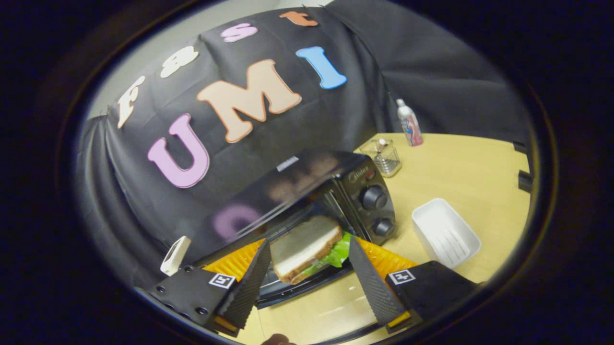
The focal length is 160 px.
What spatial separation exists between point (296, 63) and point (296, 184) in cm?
66.1

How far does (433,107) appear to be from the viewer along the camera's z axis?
22.61 inches

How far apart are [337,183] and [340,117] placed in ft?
1.927

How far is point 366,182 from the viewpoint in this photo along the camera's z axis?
159 millimetres

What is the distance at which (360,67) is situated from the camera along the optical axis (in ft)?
1.874

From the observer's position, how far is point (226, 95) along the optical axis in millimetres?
445

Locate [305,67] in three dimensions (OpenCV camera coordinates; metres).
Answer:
(-0.023, -0.552, 0.517)

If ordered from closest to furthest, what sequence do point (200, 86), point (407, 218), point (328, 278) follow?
1. point (328, 278)
2. point (407, 218)
3. point (200, 86)

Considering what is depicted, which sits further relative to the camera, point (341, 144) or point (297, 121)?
point (341, 144)

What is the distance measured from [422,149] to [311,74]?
0.557m

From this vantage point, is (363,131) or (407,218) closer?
(407,218)

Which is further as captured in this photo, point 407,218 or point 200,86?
point 200,86

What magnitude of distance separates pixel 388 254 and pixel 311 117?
2.000ft

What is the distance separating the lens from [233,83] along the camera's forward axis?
0.442 m

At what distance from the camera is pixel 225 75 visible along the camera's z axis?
418 mm

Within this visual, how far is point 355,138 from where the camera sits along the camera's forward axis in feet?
2.247

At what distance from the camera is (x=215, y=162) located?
20.09 inches

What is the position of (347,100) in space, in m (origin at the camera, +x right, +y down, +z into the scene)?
(0.165, -0.409, 0.618)

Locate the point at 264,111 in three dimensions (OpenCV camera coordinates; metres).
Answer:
(-0.173, -0.285, 0.518)

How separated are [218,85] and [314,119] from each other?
17.02 inches

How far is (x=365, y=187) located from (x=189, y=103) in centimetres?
67.9

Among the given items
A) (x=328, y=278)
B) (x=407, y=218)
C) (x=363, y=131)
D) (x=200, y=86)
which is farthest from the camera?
(x=363, y=131)

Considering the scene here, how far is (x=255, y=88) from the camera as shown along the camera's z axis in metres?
0.478
